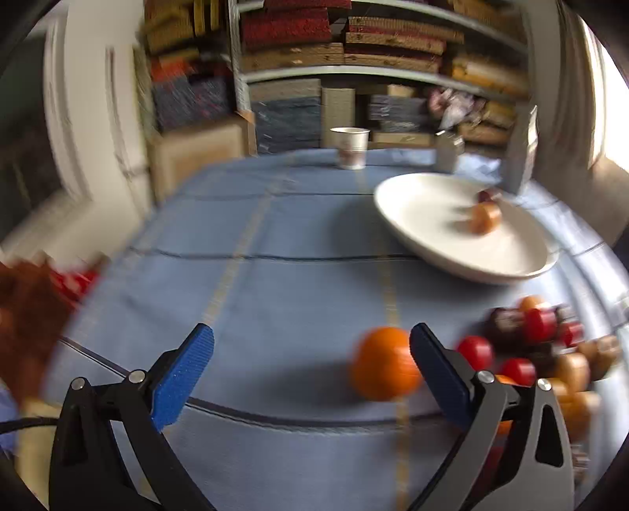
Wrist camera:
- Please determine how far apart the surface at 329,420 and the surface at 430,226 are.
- Approximately 25.1 centimeters.
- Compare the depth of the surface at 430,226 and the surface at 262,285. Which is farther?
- Probably the surface at 430,226.
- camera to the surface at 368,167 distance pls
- It's about 48.4 centimeters away.
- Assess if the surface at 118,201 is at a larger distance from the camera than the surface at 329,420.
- yes
